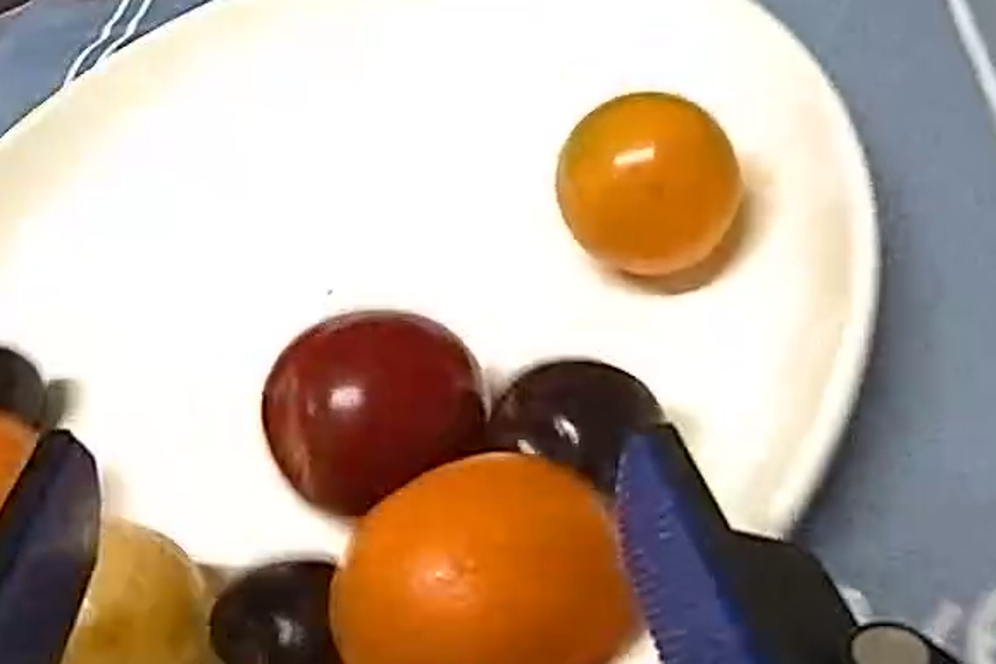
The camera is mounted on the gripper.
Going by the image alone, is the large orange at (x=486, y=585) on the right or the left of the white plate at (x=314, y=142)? Right.
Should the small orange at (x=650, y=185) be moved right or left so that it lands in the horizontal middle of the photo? Left.
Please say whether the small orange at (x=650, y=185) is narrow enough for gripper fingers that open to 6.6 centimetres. Yes.
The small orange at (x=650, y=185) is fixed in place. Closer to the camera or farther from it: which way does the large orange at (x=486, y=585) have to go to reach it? Farther.
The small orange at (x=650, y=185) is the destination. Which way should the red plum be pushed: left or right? Right.
